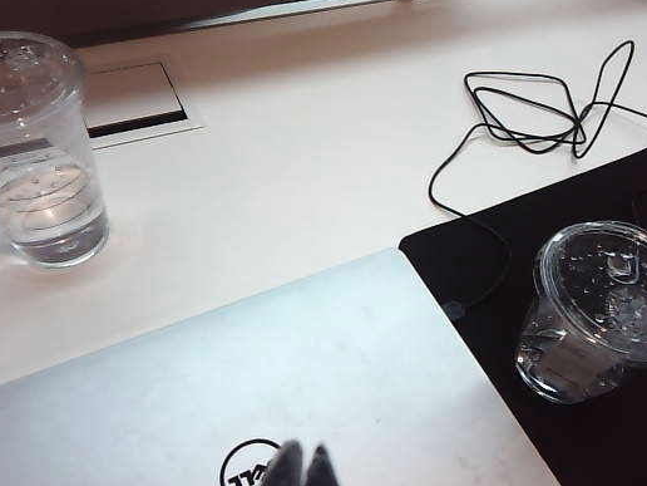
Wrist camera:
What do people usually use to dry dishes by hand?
A dish towel.
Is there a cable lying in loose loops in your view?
Yes, there is.
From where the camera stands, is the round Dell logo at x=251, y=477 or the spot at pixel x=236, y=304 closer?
The round Dell logo at x=251, y=477, I think.
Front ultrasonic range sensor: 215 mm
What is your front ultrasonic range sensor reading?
The front ultrasonic range sensor reads 215 mm.
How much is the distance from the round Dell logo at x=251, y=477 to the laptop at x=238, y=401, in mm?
I'd say 47 mm.
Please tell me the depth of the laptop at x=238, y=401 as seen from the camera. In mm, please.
About 363 mm.
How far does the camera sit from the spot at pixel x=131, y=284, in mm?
Estimated at 434 mm.
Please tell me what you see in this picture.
I see a pale desk with a closed laptop, two see-through cups, a tangled black cord and a black mat, with my gripper tips at the bottom edge.
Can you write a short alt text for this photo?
A closed silver laptop on a white desk with two clear plastic cups and a thin black cable.
